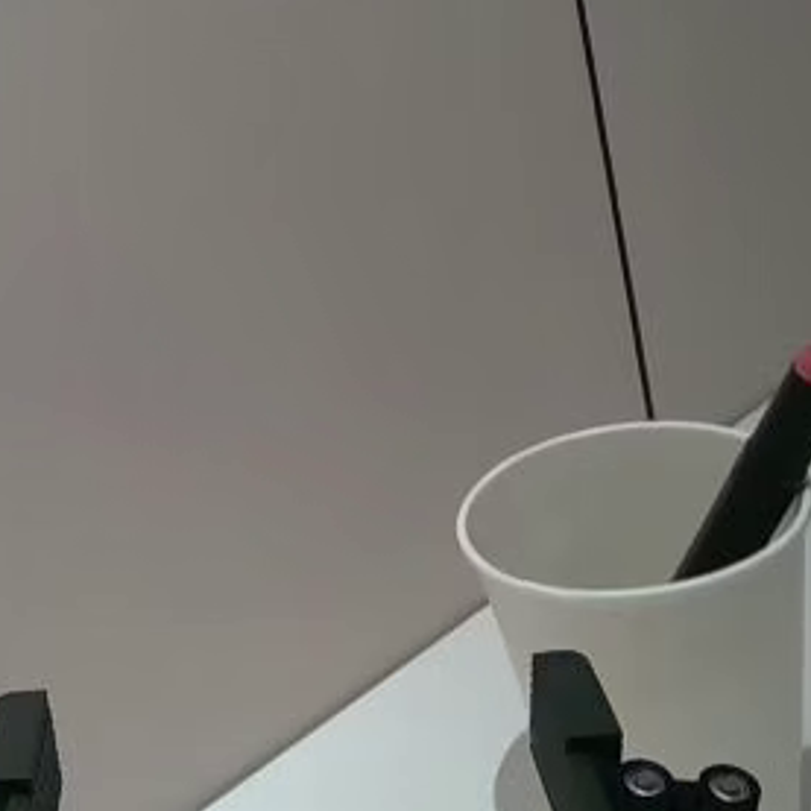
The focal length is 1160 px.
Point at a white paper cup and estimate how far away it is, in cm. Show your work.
Pixel: (654, 642)
Edge pixels: (502, 641), (806, 656)
Apparent span = sqrt((806 - 502)^2 + (656 - 641)^2) = 304 px
True span ≈ 7.5 cm
Depth = focal length * true span / apparent span = 1160 * 7.5 / 304 = 28.6 cm
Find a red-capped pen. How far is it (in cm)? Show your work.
Pixel: (771, 466)
Edge pixels: (737, 454), (804, 490)
Apparent span = sqrt((804 - 737)^2 + (490 - 454)^2) = 76 px
True span ≈ 1.7 cm
Depth = focal length * true span / apparent span = 1160 * 1.7 / 76 = 25.9 cm
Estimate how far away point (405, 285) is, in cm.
42.3
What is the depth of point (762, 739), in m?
0.28
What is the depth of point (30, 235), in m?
0.34
